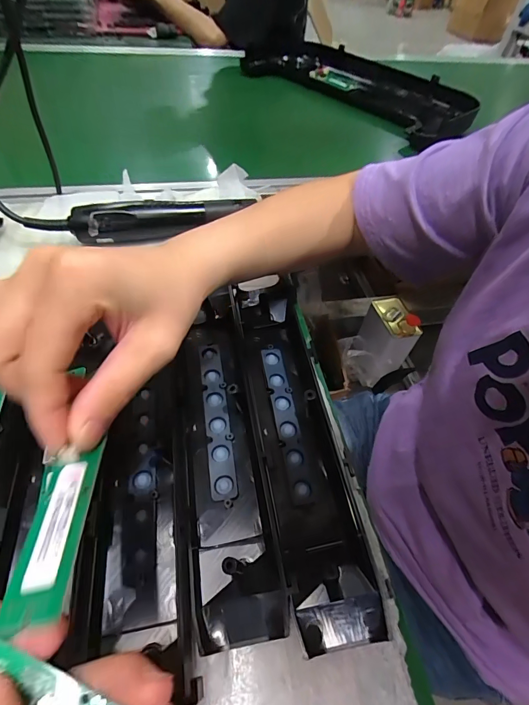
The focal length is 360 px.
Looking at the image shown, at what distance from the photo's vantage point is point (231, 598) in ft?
0.647

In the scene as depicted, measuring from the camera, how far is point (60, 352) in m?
0.144

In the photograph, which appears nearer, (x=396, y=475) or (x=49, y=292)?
(x=49, y=292)

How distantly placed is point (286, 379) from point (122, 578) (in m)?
0.171

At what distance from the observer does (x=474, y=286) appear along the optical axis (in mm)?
266

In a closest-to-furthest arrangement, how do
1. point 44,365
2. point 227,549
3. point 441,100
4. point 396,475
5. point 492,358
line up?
1. point 44,365
2. point 227,549
3. point 492,358
4. point 396,475
5. point 441,100

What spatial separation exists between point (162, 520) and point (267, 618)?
0.082m

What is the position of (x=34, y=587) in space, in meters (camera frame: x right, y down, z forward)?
(-0.074, 0.076, 0.115)

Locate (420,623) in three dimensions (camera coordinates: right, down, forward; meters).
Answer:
(0.155, 0.269, 0.356)

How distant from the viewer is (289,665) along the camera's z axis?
7.30 inches

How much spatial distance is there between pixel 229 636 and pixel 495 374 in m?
0.223

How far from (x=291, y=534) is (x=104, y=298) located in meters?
0.174

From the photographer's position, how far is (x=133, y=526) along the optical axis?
0.221m

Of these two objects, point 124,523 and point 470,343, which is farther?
point 470,343

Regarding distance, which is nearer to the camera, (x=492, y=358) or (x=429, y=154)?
(x=492, y=358)

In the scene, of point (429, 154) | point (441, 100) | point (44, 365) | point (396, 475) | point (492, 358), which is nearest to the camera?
point (44, 365)

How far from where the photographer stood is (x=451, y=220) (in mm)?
259

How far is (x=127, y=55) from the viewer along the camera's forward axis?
2.742 ft

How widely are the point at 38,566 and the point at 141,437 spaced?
13.2cm

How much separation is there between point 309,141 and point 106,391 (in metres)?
0.792

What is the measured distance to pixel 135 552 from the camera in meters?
0.213

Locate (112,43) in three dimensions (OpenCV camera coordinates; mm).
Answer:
(-354, -720, 834)

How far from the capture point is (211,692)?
0.177 m
